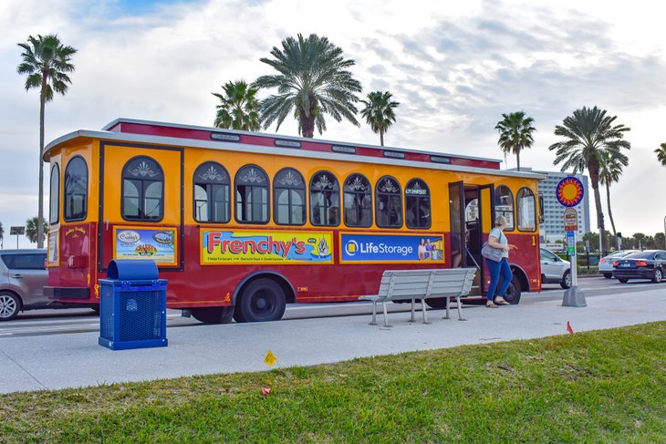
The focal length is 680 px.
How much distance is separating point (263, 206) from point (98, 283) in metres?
3.08

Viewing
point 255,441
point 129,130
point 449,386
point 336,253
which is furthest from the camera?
point 336,253

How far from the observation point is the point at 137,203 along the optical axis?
1052 cm

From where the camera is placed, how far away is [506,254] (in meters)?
13.9

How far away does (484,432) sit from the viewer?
5492mm

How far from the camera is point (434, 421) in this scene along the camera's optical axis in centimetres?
556

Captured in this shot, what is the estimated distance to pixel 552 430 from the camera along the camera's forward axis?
5.70m

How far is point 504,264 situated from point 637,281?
787 inches

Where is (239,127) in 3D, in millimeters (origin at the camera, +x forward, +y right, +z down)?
(41281, -5670, -5753)

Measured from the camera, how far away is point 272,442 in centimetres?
492

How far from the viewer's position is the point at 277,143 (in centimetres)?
1210

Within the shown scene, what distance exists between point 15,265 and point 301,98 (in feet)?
70.4

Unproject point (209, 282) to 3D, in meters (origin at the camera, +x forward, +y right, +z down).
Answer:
(11.07, -2.01, 0.98)

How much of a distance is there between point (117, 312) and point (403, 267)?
6942 millimetres

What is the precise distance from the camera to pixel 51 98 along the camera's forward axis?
38.9 meters

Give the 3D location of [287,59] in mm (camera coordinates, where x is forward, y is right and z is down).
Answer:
(34719, -2303, -8281)

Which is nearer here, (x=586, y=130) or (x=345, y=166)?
(x=345, y=166)

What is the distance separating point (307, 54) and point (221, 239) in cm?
2483

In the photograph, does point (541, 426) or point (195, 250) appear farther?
point (195, 250)

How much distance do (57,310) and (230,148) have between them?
10081 millimetres

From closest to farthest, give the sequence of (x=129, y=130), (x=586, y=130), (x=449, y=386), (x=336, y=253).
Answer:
(x=449, y=386)
(x=129, y=130)
(x=336, y=253)
(x=586, y=130)

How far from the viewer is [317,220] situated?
12.5 metres

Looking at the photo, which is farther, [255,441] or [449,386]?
[449,386]
